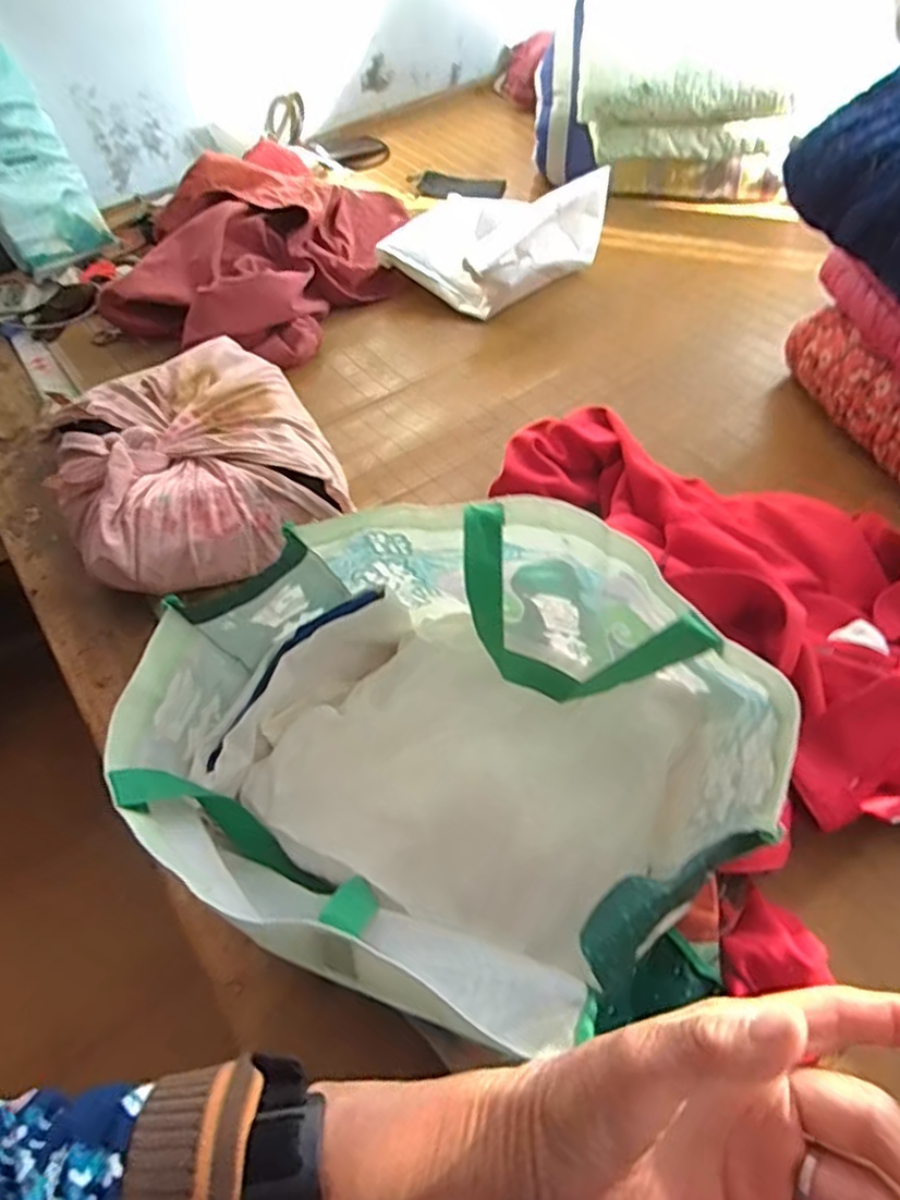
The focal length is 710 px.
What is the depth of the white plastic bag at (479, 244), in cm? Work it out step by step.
Edge pixels: (407, 277), (610, 168)
Real size ≈ 38.4 cm
Size in the image = sqrt((610 - 407)^2 + (277 - 168)^2) = 230 px
Distance from the camera = focal length * real size / size in the image = 710 * 38.4 / 230 = 118.5 cm
